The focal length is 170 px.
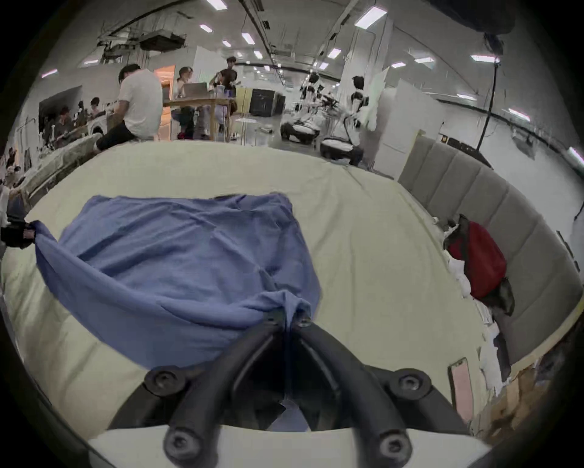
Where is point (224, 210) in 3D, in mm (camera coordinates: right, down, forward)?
(-139, -48, 337)

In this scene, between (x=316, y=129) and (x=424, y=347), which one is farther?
(x=316, y=129)

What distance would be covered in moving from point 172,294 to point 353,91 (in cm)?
302.8

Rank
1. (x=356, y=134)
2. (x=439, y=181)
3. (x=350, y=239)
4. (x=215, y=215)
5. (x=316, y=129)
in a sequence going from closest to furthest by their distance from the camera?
(x=215, y=215)
(x=350, y=239)
(x=439, y=181)
(x=356, y=134)
(x=316, y=129)

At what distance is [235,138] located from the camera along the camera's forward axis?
257.6cm

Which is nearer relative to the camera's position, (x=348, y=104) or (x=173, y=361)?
(x=173, y=361)

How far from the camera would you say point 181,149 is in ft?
2.168

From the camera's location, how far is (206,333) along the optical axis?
0.141 metres

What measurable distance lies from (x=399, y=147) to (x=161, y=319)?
330.2 centimetres

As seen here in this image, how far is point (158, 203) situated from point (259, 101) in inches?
327.09

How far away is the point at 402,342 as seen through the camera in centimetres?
20.7

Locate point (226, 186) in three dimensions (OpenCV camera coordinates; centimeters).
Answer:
(-18.5, -13.5, 45.3)

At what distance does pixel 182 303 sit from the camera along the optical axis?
0.486 ft

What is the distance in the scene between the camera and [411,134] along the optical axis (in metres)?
2.117

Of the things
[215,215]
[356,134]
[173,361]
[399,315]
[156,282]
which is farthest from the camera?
[356,134]

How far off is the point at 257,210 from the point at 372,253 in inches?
10.53

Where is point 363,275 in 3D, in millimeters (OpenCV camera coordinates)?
(135, 78, 307)

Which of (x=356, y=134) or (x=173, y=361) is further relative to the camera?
(x=356, y=134)

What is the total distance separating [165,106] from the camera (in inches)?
44.29

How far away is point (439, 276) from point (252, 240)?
1.577 feet

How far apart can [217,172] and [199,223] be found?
289mm

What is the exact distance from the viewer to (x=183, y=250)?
22.4cm

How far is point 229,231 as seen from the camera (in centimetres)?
30.3
